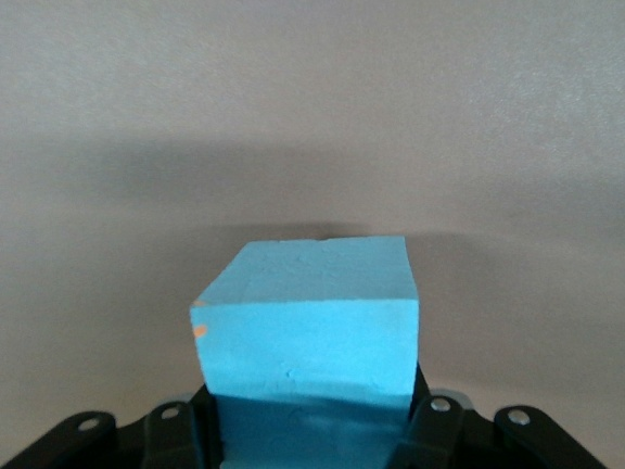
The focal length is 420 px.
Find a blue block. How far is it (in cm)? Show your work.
Position in the image: (305, 325)
Edge pixels: (199, 352), (417, 352)
Size in the image = 417 - 199 = 218 px
Physical size ≈ 6.1 cm
Distance from the camera = focal length × physical size / size in the image = 420 × 6.1 / 218 = 11.8 cm
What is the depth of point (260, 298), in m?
0.116
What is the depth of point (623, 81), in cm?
19.0
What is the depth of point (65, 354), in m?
0.242
